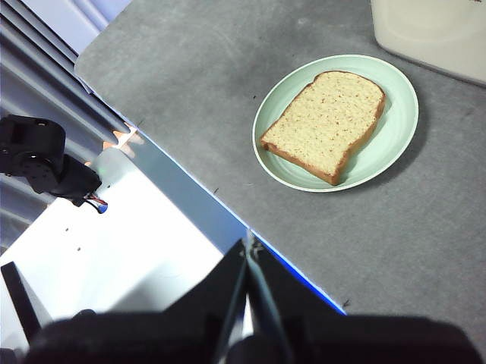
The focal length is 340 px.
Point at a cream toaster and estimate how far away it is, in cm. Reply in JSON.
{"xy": [430, 34], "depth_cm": 36.9}
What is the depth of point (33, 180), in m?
0.441
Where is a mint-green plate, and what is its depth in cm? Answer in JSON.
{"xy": [397, 133], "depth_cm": 39.9}
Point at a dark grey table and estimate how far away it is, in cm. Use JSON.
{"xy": [227, 76], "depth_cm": 56.0}
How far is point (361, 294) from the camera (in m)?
0.344
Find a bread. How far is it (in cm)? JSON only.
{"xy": [326, 120], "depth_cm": 42.1}
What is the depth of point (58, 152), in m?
0.433
